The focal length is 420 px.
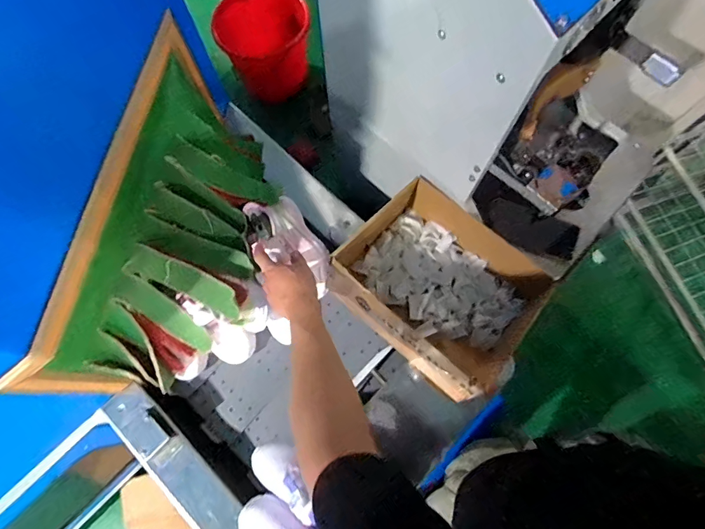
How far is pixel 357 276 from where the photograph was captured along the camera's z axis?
78.0 centimetres

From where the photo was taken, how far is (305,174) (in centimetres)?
89.1

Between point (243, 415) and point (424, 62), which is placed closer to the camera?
point (424, 62)

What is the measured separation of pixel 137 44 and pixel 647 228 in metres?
1.506

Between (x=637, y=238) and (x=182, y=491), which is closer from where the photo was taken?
(x=182, y=491)

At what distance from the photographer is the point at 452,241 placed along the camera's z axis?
83.4 centimetres

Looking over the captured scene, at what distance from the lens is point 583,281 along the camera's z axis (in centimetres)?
164.6

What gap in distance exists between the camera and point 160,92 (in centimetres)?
69.6

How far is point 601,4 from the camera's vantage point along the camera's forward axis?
0.430 metres

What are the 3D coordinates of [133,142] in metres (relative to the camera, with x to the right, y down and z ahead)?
(-0.347, -0.192, 0.667)

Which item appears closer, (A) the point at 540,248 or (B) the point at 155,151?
(B) the point at 155,151

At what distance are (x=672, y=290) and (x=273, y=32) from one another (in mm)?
1626

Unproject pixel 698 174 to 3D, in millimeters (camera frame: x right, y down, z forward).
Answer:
(1062, -276, 1292)

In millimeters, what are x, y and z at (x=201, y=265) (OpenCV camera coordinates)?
(-262, 2, 735)

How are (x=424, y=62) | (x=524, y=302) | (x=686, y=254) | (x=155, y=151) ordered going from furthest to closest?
(x=686, y=254)
(x=524, y=302)
(x=155, y=151)
(x=424, y=62)

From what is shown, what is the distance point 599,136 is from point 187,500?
105.4 centimetres

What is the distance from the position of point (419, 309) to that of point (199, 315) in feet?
1.294

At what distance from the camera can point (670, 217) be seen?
1400 mm

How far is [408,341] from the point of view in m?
0.698

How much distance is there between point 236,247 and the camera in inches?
30.58

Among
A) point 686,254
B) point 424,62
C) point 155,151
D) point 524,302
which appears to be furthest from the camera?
point 686,254

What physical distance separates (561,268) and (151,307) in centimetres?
74.3

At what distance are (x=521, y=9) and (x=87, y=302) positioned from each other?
657 millimetres
